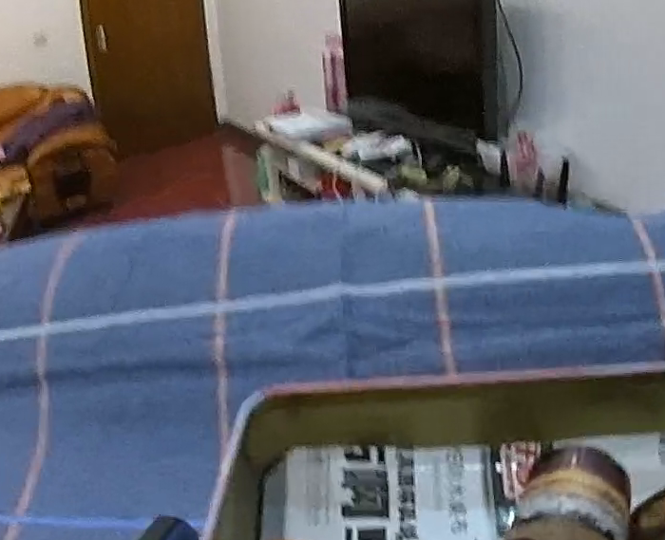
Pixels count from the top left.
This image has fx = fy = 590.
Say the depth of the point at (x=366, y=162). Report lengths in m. 1.67
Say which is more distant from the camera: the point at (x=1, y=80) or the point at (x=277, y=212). point at (x=1, y=80)
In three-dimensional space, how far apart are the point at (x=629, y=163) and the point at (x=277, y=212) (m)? 1.19
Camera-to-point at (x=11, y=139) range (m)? 3.04
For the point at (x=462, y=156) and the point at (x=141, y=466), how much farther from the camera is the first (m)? 1.27
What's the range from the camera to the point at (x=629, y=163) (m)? 1.20
